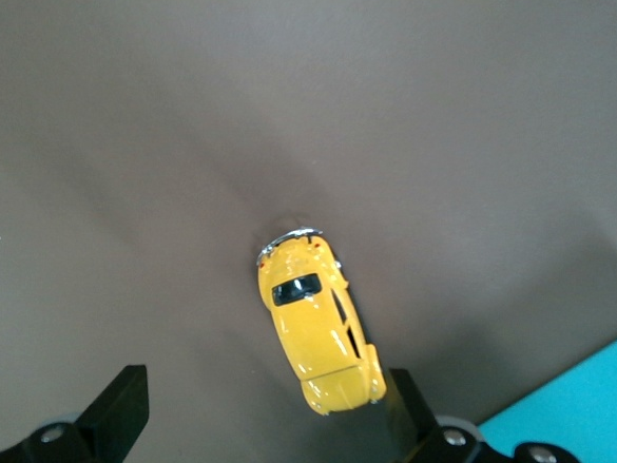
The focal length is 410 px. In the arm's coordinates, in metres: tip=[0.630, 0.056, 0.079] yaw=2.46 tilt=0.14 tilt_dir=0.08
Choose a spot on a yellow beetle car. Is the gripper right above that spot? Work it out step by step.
Yellow beetle car: pixel (315, 325)
Where the gripper would land: (286, 320)
Gap right in the image: about 0.015 m
Gap up in the image: about -0.002 m
Image right, in the arm's axes = (cos(yaw), sin(yaw)) = (cos(2.46), sin(2.46)) = (-0.777, 0.630)
Image up, in the arm's axes = (-sin(yaw), cos(yaw)) = (-0.630, -0.777)
Move = gap right * image right + gap up * image up = 0.015 * (-0.777, 0.630) + (-0.002) * (-0.630, -0.777) = (-0.010, 0.011) m
Target = tip + move = (0.630, 0.056) + (-0.010, 0.011) = (0.620, 0.067) m
Distance to move = sqrt((-0.010)^2 + 0.011^2) = 0.015 m
Lined up (within 0.02 m)? 0.015 < 0.02, so yes
